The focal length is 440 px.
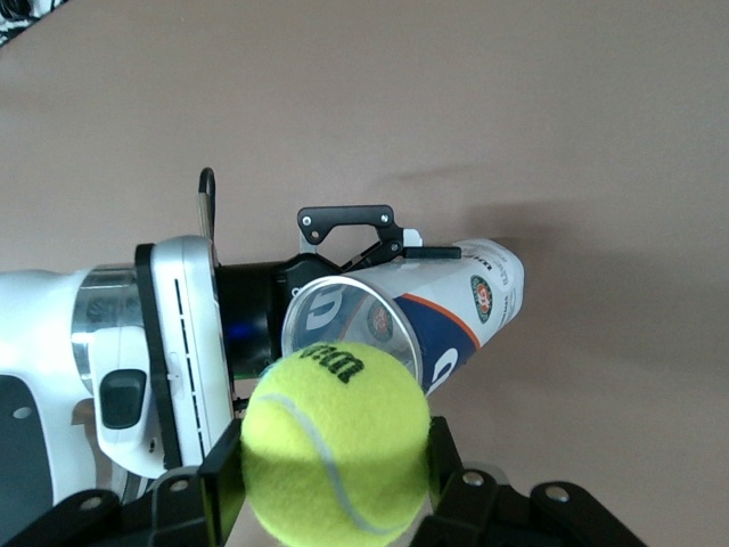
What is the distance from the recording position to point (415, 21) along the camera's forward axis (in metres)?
0.37

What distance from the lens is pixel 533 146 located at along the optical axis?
334 millimetres

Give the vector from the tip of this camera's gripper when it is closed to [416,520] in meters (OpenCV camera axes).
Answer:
(0.041, 0.091, 0.106)

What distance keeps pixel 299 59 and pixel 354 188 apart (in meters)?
0.14

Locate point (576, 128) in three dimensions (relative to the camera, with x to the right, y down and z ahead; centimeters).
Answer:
(15.1, -10.6, 31.6)

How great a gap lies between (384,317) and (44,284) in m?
0.19

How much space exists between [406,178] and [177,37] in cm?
36.2

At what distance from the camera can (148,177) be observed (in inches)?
23.99

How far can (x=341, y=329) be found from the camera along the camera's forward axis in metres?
0.26

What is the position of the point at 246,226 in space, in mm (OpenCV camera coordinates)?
(-141, -58, 516)

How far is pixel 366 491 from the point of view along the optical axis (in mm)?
115

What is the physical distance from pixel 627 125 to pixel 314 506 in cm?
31.2

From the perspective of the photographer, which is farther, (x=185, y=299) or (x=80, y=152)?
(x=80, y=152)

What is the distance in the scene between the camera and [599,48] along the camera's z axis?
0.986 ft

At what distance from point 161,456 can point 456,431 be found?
268 mm

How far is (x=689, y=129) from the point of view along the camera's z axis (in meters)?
0.28

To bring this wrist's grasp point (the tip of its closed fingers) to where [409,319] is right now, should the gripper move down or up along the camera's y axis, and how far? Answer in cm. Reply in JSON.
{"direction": "up", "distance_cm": 4.0}

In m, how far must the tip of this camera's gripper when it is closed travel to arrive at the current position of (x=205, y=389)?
0.07

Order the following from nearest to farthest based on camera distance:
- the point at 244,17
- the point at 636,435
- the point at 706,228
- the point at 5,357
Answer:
the point at 5,357, the point at 706,228, the point at 636,435, the point at 244,17

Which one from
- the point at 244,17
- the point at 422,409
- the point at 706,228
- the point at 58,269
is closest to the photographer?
the point at 422,409

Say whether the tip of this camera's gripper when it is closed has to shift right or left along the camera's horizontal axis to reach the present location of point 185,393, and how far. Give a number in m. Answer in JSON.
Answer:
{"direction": "left", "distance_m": 0.073}

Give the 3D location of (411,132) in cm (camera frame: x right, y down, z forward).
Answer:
(3.9, -12.5, 38.7)

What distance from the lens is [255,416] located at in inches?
4.99

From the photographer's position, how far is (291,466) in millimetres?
116

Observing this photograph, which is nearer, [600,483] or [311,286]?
[311,286]

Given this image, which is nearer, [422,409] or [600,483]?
[422,409]

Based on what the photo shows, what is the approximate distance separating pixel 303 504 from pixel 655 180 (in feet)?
1.00
